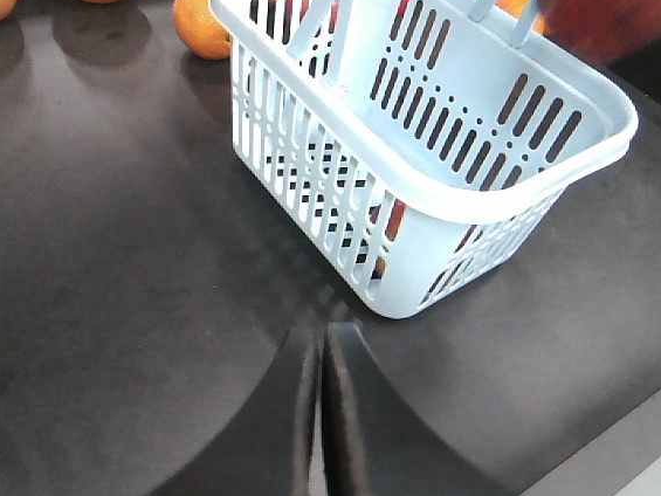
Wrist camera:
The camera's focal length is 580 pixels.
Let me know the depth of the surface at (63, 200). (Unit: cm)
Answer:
46.4 cm
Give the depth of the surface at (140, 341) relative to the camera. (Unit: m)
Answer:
0.396 m
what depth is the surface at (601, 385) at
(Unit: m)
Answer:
0.440 m
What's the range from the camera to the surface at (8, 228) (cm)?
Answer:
43.5 cm
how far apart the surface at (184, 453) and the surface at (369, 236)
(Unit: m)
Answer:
0.178 m
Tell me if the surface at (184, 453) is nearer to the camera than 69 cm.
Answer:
Yes
